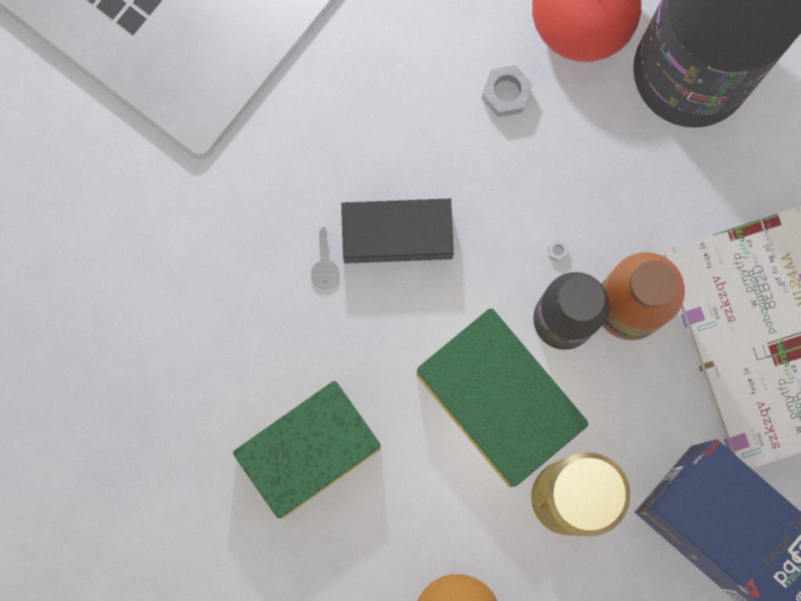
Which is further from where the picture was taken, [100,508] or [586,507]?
[100,508]

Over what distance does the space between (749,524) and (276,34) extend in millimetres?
483

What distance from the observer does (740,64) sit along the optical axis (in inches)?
42.42

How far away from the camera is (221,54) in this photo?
1.241 metres

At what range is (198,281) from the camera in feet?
4.041

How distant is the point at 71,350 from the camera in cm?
122.5

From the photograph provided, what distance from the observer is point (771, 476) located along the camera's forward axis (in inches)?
47.87

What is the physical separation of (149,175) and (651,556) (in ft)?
1.483

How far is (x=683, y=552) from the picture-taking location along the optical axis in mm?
1194

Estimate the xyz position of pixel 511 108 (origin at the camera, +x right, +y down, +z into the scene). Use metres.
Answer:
(0.080, -0.138, 1.232)

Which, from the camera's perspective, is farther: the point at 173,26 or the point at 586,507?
the point at 173,26

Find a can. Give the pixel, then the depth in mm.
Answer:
[581,495], 1080 mm

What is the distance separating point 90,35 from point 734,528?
57.4 cm

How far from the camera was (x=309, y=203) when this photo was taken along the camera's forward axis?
1240mm

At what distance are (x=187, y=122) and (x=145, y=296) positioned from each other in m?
0.130

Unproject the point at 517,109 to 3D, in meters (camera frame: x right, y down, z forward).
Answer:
(0.085, -0.138, 1.236)

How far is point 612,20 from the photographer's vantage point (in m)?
1.191
